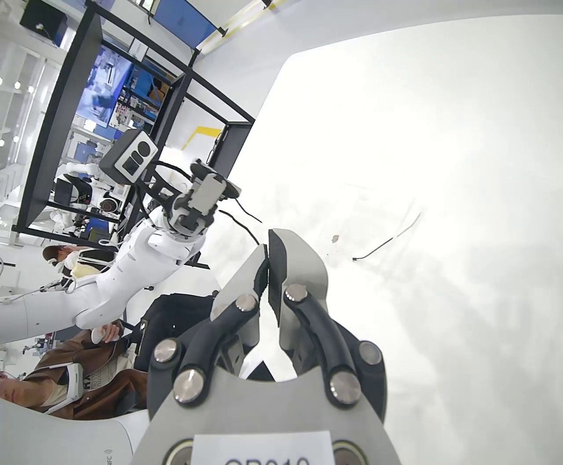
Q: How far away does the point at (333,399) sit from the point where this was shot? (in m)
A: Its depth is about 0.05 m.
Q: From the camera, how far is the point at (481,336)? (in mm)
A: 183 mm from the camera.
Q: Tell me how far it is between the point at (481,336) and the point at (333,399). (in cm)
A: roughly 23 cm
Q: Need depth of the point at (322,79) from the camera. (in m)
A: I'd say 0.45 m.
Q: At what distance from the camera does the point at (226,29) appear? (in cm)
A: That's 383 cm.
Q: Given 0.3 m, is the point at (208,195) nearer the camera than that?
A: Yes
